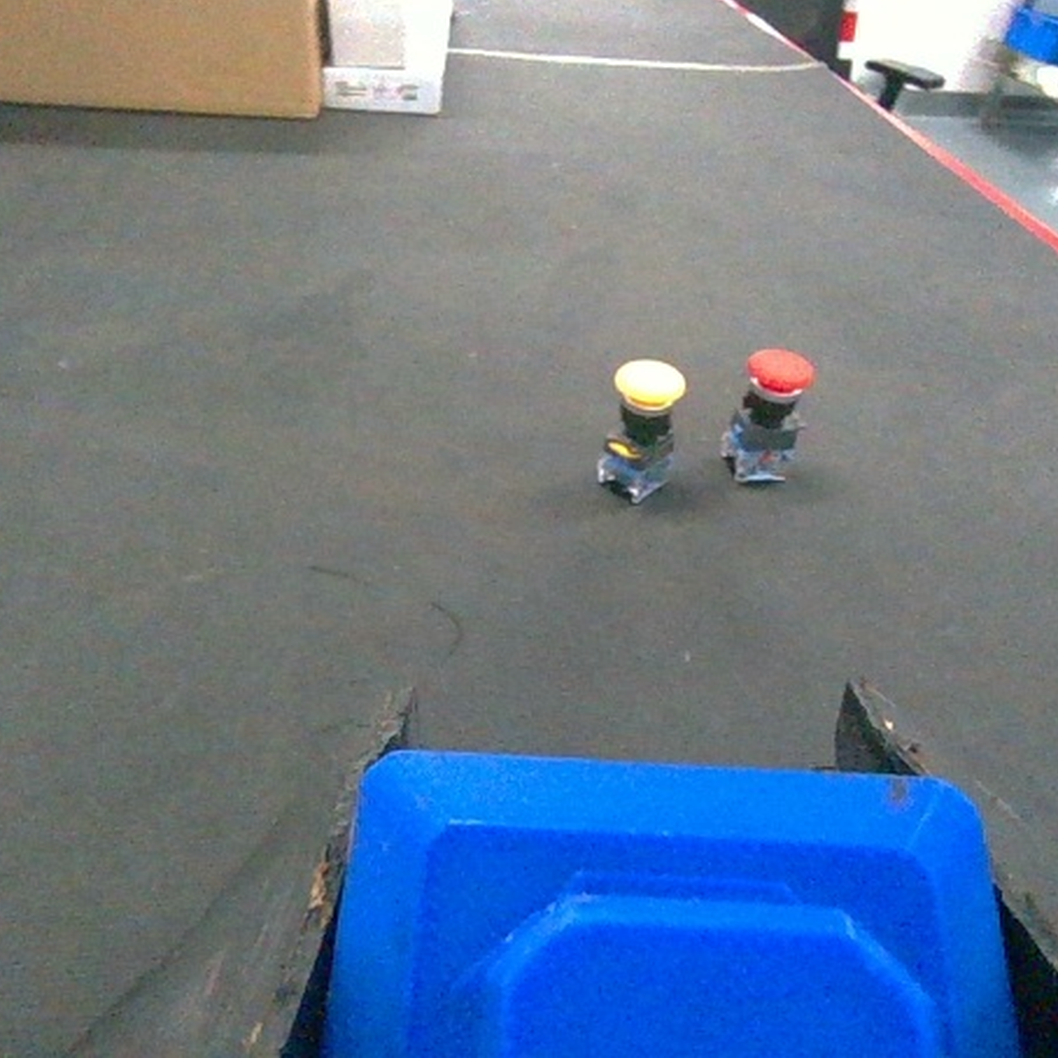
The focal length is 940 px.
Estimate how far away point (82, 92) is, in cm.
104.2
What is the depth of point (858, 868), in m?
0.070
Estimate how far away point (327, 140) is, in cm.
103.6
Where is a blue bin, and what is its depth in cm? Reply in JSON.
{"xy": [562, 907], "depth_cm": 6.2}
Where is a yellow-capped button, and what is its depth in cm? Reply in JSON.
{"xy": [651, 383], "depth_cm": 52.6}
